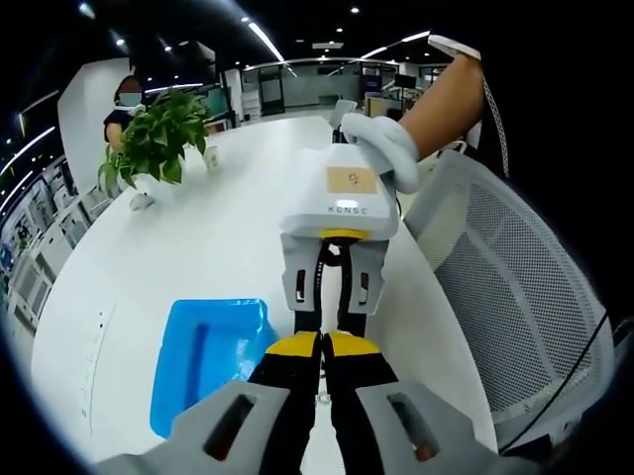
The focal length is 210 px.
What's the range from the camera to the spot at pixel x=394, y=225?
A) 11.2 cm B) 19.6 cm
Answer: A
Is the spot at pixel x=233, y=258 located more distant from the camera compared to the spot at pixel x=287, y=240?
A) No B) Yes
Answer: B
Tell me how far into the scene the spot at pixel x=389, y=285 sits, measured from the camera.
A) 54.5 cm B) 27.1 cm C) 109.7 cm D) 221.0 cm
Answer: B
how far is it the spot at pixel x=287, y=240 to the spot at pixel x=389, y=285
A) 8.4 cm B) 17.3 cm
Answer: B
Tell me how far into the scene the spot at pixel x=461, y=325 sits, measured from the camera.
A) 4.5 cm B) 25.4 cm C) 14.3 cm D) 8.1 cm
Answer: B
